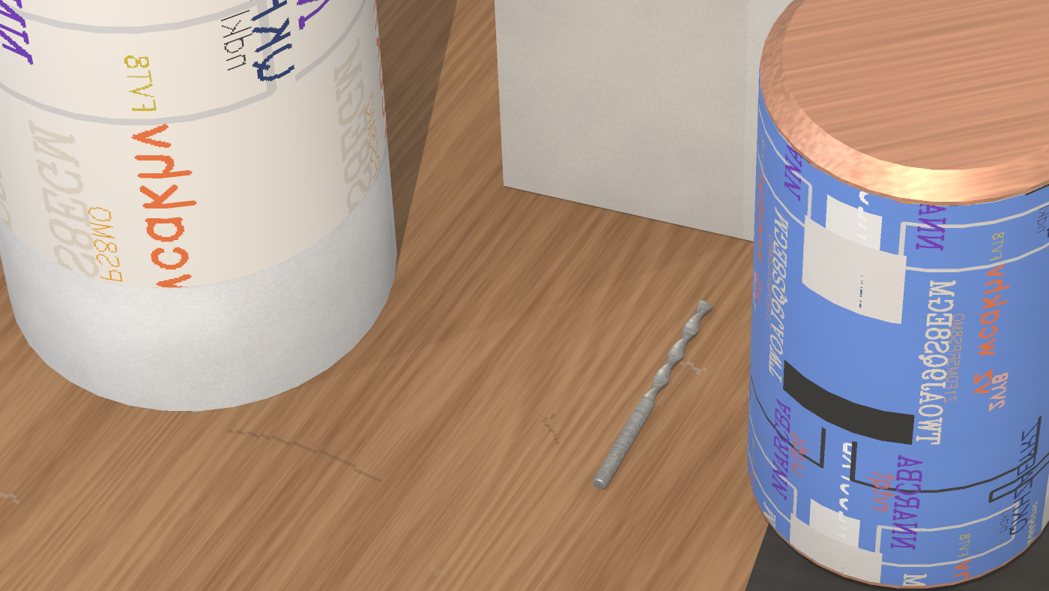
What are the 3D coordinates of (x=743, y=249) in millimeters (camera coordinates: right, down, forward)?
(49, -10, 748)

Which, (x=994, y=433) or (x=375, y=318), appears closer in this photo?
(x=994, y=433)

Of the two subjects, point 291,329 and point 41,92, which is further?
point 291,329

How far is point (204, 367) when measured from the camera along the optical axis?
0.711 m

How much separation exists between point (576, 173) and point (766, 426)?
4.15 inches

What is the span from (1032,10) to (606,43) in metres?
0.126

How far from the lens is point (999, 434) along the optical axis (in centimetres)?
64.5

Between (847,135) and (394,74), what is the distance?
21.2 cm

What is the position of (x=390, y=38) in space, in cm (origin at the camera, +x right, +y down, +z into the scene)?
(-3.2, -6.2, 79.8)

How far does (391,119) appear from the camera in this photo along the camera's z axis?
0.780m

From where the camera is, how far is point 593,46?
2.363ft

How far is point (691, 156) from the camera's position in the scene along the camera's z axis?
0.735 metres

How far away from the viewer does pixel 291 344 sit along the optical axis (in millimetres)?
715

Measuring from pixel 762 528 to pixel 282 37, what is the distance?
146mm

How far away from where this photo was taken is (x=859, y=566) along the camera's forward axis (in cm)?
67.5

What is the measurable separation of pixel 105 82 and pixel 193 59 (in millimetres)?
18

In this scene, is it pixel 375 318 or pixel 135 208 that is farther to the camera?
pixel 375 318

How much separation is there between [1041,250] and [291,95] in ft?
0.510

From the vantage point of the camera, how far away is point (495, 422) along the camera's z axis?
0.716 m

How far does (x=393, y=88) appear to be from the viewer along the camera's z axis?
0.787 m

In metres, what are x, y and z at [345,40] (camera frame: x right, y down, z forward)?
(-0.036, -0.052, 0.672)
